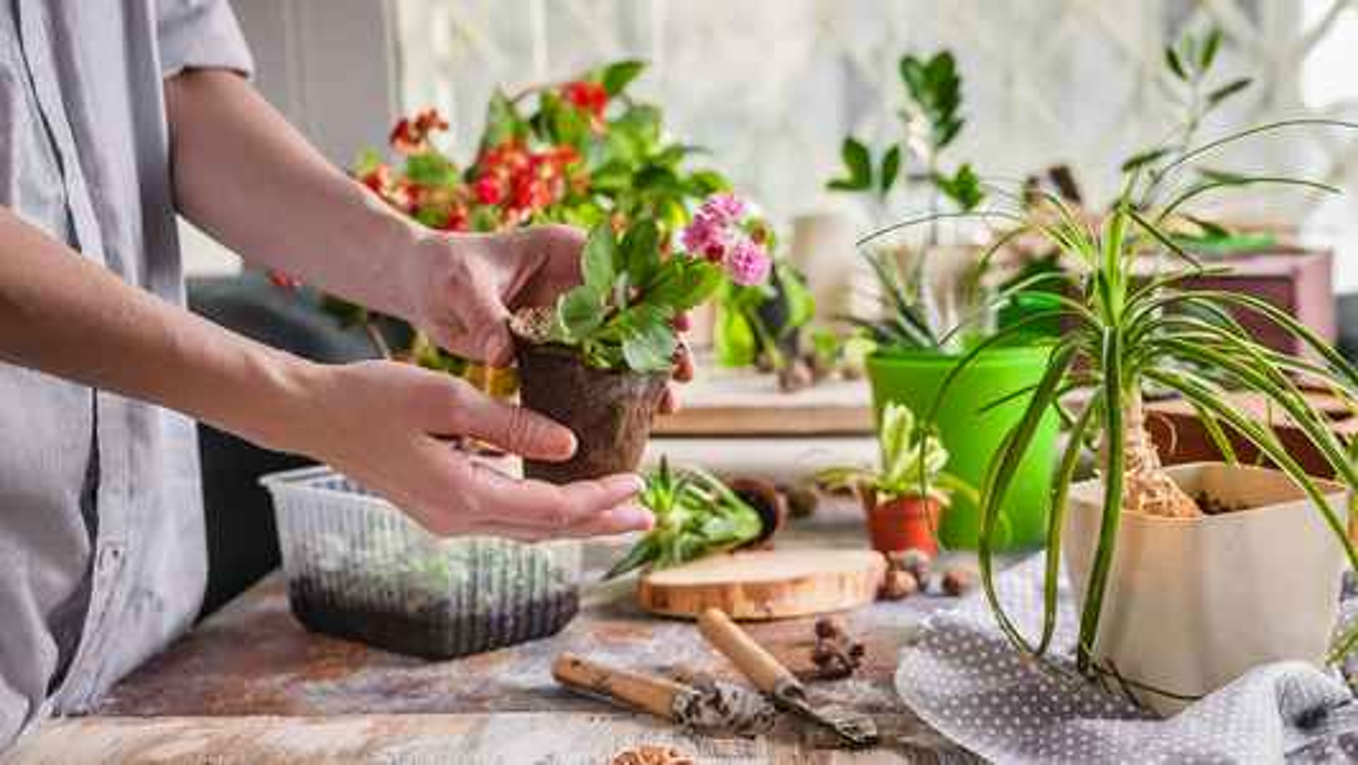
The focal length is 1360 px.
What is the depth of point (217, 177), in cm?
87.6
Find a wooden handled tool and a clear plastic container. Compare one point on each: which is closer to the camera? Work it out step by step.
Wooden handled tool: pixel (671, 697), depth ≈ 72.7 cm
Clear plastic container: pixel (411, 575), depth ≈ 82.2 cm
Depths: 72.7 < 82.2
Answer: wooden handled tool
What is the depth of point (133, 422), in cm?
80.2
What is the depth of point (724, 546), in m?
0.951
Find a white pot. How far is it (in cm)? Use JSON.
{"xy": [1211, 582], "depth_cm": 66.0}
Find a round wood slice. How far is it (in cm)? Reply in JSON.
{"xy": [765, 585], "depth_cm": 87.5}
